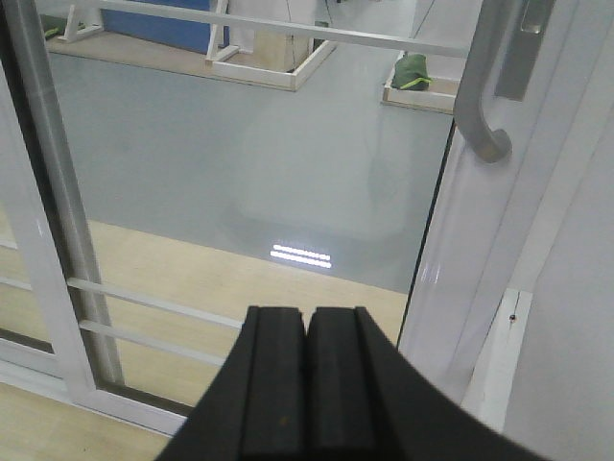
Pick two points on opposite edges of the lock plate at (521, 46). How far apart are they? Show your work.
Actual span ≈ 2.7 cm
Edge pixels: (509, 43), (538, 52)
Span in the image = √((538 − 509)² + (52 − 43)²) = 30 px
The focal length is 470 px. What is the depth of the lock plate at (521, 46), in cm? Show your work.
Distance = focal length × actual span / span in the image = 470 × 2.7 / 30 = 42.3 cm
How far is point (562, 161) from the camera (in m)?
0.491
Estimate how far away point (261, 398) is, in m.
0.082
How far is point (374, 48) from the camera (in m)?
0.494
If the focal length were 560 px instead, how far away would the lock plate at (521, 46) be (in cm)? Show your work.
Distance = focal length × actual span / span in the image = 560 × 2.7 / 30 = 50.4 cm
